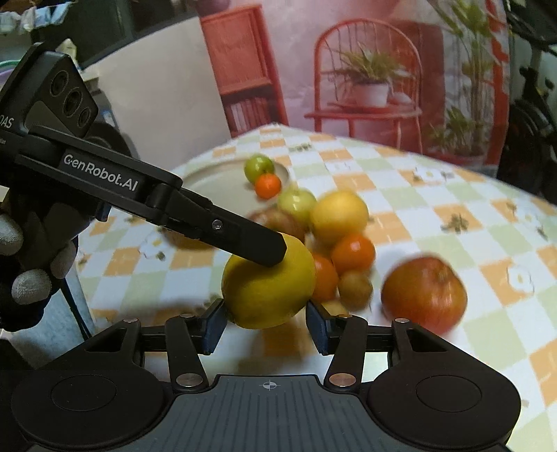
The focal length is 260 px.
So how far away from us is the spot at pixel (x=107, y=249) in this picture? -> 0.352 metres
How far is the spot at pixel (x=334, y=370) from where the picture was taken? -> 0.061 metres
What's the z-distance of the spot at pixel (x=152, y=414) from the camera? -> 0.043 metres
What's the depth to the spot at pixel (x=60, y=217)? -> 0.111 metres
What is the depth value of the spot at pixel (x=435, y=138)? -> 0.827 metres
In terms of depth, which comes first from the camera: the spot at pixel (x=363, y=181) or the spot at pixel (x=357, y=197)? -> the spot at pixel (x=357, y=197)
